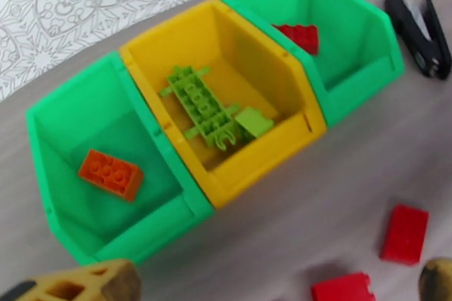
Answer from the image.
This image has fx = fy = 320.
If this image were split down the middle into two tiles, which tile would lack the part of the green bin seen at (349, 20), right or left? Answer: left
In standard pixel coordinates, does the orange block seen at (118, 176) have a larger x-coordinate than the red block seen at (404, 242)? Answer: no
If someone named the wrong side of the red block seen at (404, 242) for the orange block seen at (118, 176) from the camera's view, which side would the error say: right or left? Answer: right
